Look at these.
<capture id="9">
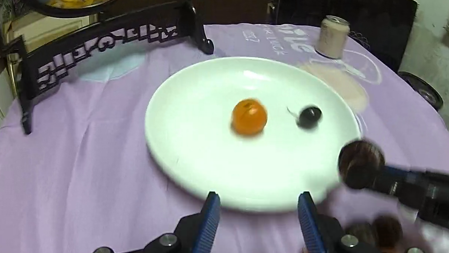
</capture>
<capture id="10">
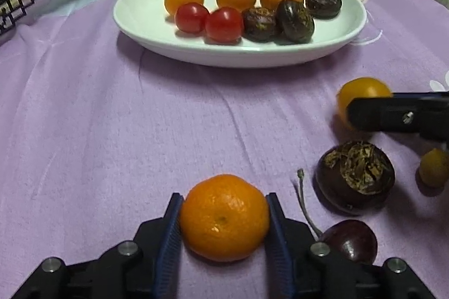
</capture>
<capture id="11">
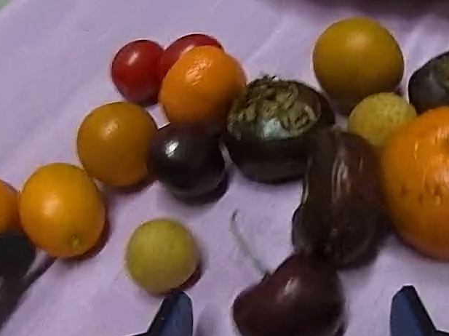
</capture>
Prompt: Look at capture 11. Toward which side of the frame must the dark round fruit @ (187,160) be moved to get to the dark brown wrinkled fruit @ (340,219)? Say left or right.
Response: Right.

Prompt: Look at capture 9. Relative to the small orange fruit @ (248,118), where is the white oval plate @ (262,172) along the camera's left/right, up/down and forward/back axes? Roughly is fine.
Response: Right by 15mm, down by 57mm, back by 16mm.

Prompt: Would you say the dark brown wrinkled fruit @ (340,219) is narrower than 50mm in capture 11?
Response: Yes.

